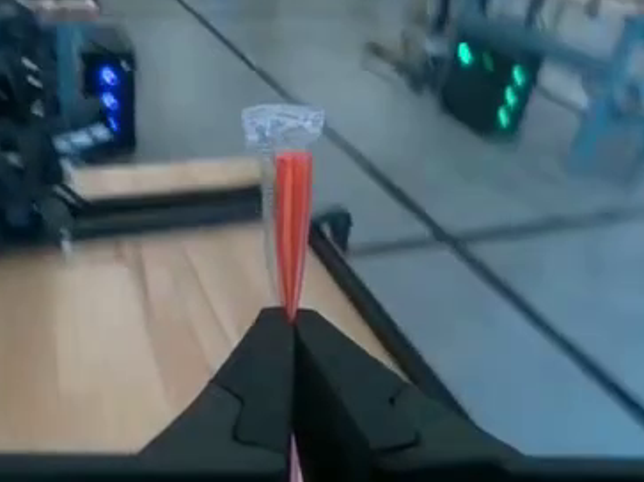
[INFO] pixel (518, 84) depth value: 327.2 cm.
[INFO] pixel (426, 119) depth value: 377.1 cm.
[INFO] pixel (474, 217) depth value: 281.3 cm.
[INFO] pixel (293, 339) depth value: 9.3 cm.
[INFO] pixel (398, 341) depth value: 66.9 cm.
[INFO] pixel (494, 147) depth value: 356.1 cm.
